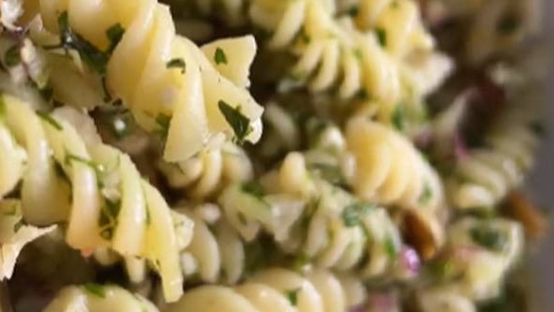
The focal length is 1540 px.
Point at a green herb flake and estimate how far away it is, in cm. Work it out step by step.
Location: (81, 46)
Endpoints: (58, 16), (106, 72)
Size in pixels = √((106 − 58)² + (72 − 16)²) = 74 px
True size ≈ 1.0 cm
Distance from the camera = focal length × true size / size in pixels = 1540 × 1.0 / 74 = 20.8 cm
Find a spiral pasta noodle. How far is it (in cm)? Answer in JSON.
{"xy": [135, 46], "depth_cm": 21.3}
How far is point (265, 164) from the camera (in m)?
0.280
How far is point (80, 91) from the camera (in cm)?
22.1
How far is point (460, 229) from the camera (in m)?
0.301
